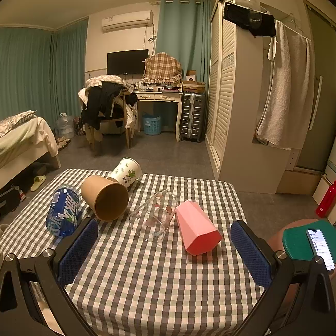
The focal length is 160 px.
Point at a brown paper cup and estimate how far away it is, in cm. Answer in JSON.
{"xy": [104, 197], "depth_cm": 35.1}
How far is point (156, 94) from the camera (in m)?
1.987
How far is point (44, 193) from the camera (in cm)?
37.6
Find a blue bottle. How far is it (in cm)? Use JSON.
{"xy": [64, 212], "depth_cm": 25.1}
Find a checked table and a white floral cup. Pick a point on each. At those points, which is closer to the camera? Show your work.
Checked table: at (160, 284), depth ≈ 20.6 cm
White floral cup: at (126, 172), depth ≈ 39.2 cm
Depths: 20.6 < 39.2
Closer to the camera: checked table
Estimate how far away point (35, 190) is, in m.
1.111
